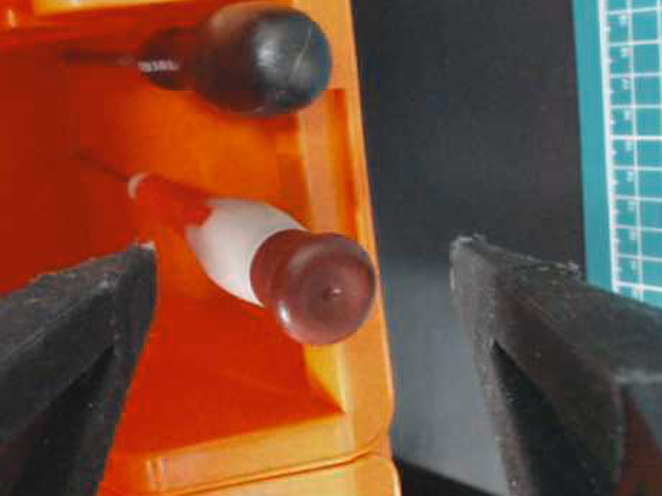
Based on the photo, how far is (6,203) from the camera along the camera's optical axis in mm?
303

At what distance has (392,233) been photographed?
39.3 cm

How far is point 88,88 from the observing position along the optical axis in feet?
0.984

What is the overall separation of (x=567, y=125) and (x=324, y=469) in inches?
6.88

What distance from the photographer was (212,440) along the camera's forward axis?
182 millimetres

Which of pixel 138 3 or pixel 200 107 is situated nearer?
pixel 138 3

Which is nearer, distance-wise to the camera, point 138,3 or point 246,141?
point 138,3

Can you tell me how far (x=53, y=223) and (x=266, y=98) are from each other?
184 mm

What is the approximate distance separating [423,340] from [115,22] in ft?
0.754

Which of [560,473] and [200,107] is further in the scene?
[200,107]

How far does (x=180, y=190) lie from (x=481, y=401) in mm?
203

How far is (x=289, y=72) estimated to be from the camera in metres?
0.146

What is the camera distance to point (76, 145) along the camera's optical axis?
311 mm

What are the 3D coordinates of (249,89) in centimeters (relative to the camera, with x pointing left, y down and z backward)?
(1.3, -2.6, -14.9)

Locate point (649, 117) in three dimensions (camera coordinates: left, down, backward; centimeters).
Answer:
(-10.1, -4.1, -28.9)

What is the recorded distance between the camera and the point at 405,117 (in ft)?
1.218

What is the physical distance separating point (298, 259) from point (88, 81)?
0.579 ft

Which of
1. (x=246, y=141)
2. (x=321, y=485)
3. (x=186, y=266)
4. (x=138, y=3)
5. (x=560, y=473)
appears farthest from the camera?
(x=186, y=266)

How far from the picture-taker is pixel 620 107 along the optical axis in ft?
0.972

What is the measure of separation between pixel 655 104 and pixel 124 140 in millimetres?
168

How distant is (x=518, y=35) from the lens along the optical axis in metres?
0.320

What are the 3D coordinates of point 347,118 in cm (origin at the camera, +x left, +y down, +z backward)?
(-0.3, -2.6, -18.1)

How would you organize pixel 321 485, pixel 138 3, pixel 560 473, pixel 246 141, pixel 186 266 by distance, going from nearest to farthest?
pixel 560 473, pixel 138 3, pixel 321 485, pixel 246 141, pixel 186 266
